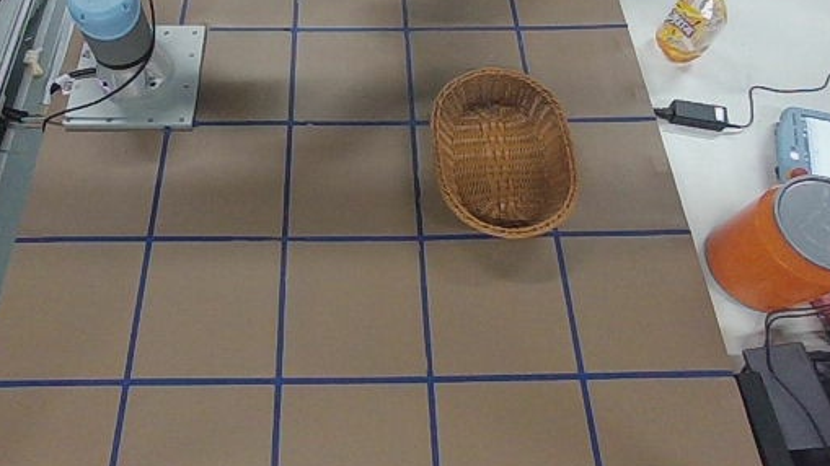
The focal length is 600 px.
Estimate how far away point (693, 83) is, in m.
1.310
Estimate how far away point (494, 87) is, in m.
1.175
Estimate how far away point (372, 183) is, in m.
1.114
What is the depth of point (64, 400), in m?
0.931
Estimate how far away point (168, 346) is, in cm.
97.4
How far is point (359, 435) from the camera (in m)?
0.907
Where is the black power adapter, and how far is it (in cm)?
(713, 118), 125.1 cm
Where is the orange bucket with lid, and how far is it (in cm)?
(794, 243), 91.7 cm
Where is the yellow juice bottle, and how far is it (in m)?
(688, 28), 1.273 m
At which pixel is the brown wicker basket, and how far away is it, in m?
(506, 152), 1.119 m
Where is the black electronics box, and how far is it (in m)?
(790, 406), 0.919 m
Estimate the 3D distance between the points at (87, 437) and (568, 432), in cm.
72.4
